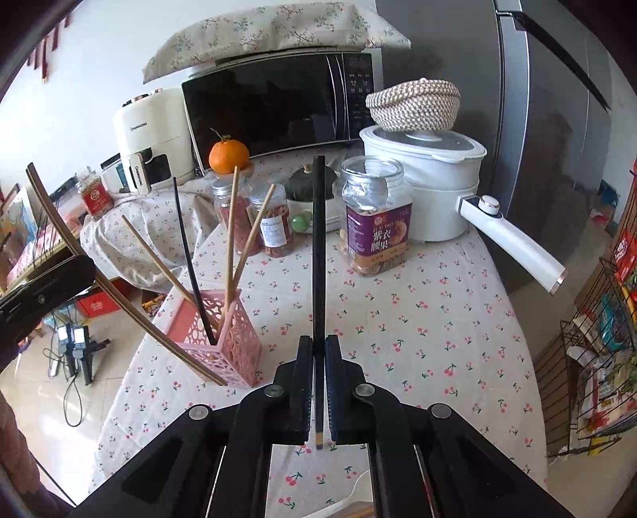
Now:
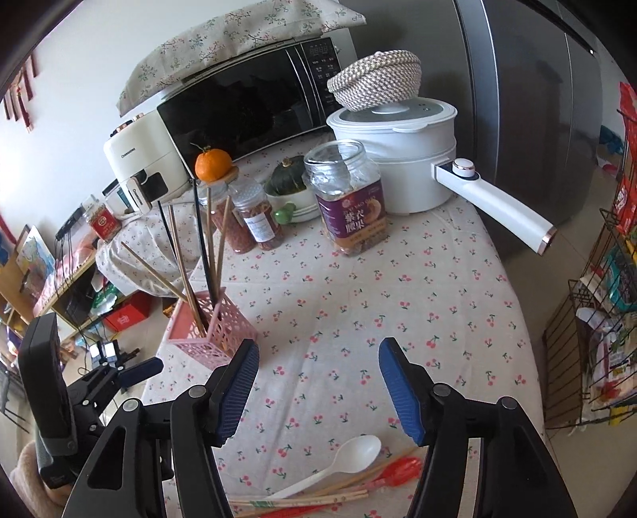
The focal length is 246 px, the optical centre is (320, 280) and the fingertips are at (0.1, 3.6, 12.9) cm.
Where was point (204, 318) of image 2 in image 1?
[206, 322]
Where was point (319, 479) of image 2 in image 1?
[338, 509]
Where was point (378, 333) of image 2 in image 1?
[396, 358]
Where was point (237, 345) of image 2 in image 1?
[243, 357]
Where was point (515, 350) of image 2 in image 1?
[523, 381]
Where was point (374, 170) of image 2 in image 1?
[408, 193]
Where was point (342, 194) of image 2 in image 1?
[375, 210]
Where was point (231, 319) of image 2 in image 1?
[240, 327]
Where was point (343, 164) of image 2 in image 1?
[383, 180]
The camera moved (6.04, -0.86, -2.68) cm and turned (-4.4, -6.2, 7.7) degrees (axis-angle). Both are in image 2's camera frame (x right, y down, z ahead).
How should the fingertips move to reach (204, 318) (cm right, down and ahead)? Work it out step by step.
Same point in image 1: (206, 322)
Lens distortion: too large to triangulate
Estimated depth ~ 29.5 cm
Right of the camera ~ -15.3 cm
Down from the camera ~ 5.1 cm
Offset = (right, down, depth) - fingertips = (-15.3, 5.1, 29.5) - (0.1, 3.6, 12.9) = (-15.4, 1.5, 16.6) cm
Between the fingers? no
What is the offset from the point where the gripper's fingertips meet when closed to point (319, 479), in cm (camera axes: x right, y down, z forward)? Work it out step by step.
Same point in image 1: (338, 509)
Lens distortion: too large to triangulate
Estimated depth ~ 19.1 cm
Right of the camera ~ -0.1 cm
Down from the camera ~ 20.5 cm
Offset = (right, down, depth) - fingertips = (-0.1, 20.5, 19.1) - (0.1, 3.6, 12.9) = (-0.2, 16.9, 6.2) cm
Between the fingers? no
